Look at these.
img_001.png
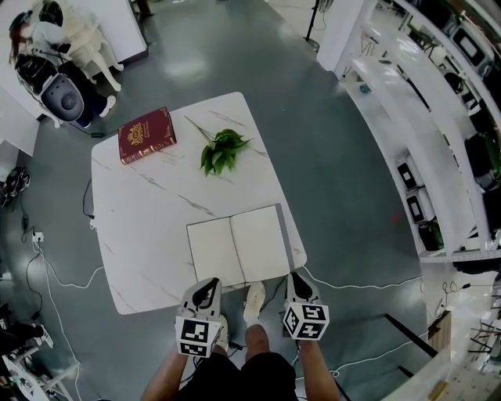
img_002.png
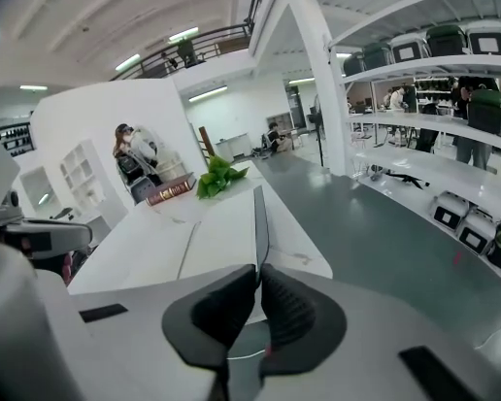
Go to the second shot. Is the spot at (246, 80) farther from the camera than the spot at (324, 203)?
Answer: Yes
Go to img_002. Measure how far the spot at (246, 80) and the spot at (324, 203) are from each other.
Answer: Roughly 454cm
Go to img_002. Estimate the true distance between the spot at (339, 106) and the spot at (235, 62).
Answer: Roughly 308cm
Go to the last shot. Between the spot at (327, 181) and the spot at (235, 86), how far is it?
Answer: Roughly 415cm
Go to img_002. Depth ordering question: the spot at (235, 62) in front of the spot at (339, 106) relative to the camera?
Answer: No
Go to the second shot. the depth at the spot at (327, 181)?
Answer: Roughly 180cm
